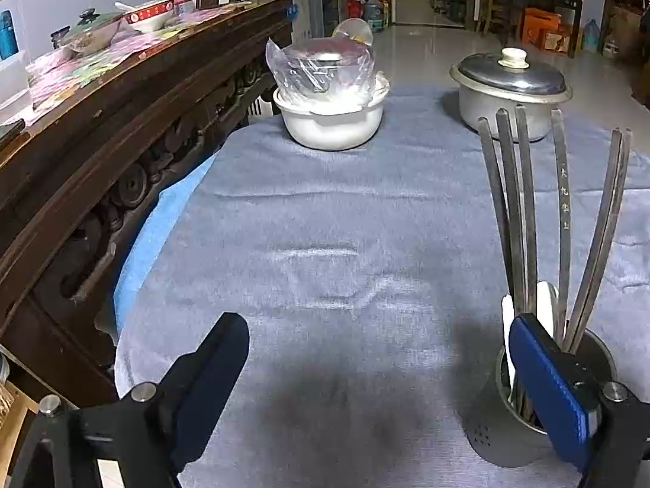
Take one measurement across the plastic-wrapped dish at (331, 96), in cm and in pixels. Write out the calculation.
Actual size ~ 17.7 cm
Edges: (273, 99), (389, 87)
Apparent size = sqrt((389 - 273)**2 + (99 - 87)**2) = 117 px
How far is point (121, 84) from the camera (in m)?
0.338
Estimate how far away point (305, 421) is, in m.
0.251
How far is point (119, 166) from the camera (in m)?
0.363
